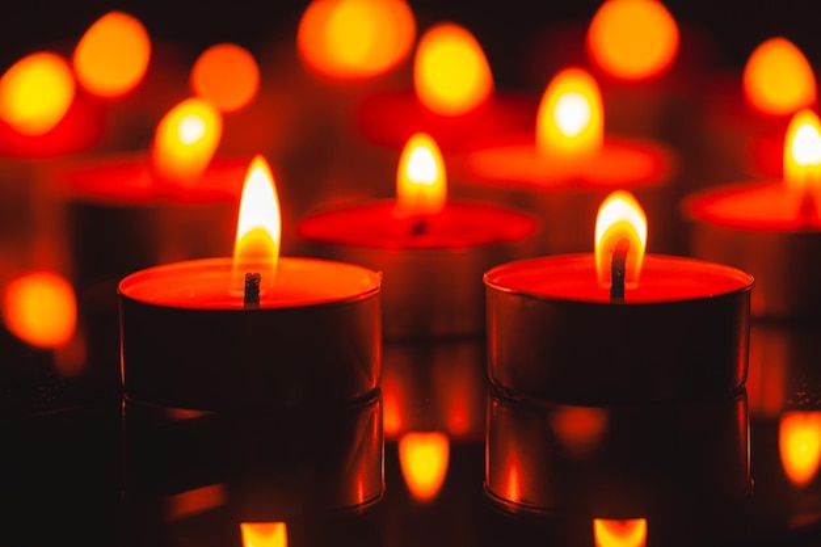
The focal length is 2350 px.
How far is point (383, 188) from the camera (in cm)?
51.2
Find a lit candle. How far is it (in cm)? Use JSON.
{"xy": [618, 320], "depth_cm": 33.1}
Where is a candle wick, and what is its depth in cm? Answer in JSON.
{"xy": [618, 270], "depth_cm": 34.4}
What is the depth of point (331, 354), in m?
0.335
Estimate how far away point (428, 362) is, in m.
0.373
